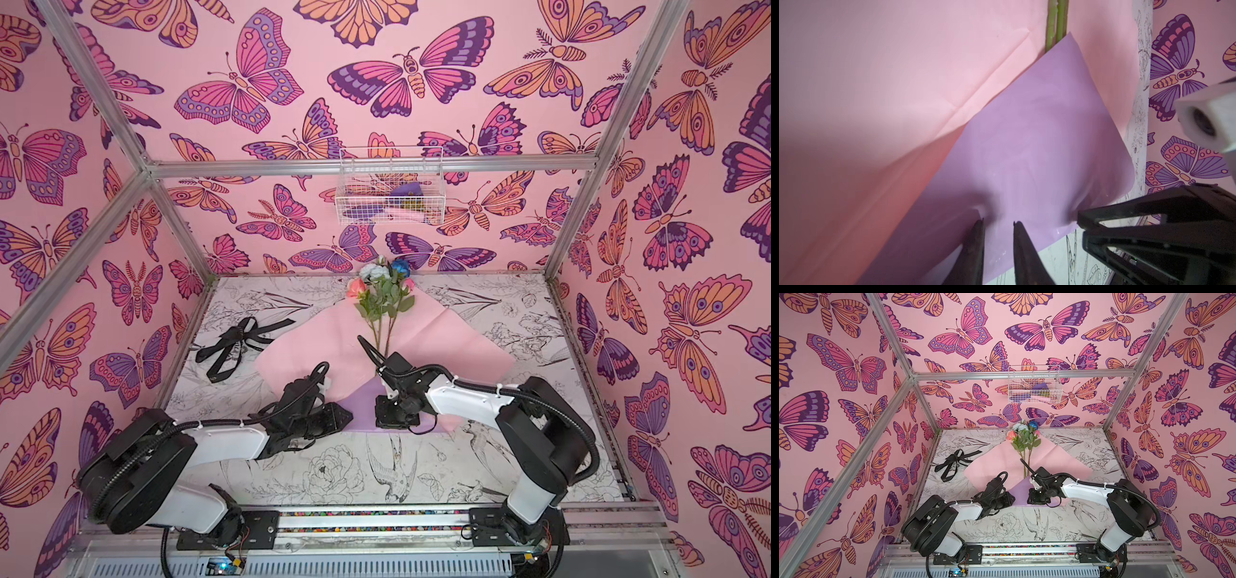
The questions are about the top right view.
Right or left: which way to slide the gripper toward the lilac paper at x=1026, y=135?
Right, no doubt.
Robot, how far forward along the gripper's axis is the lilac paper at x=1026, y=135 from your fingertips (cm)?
I'd say 3.9 centimetres.
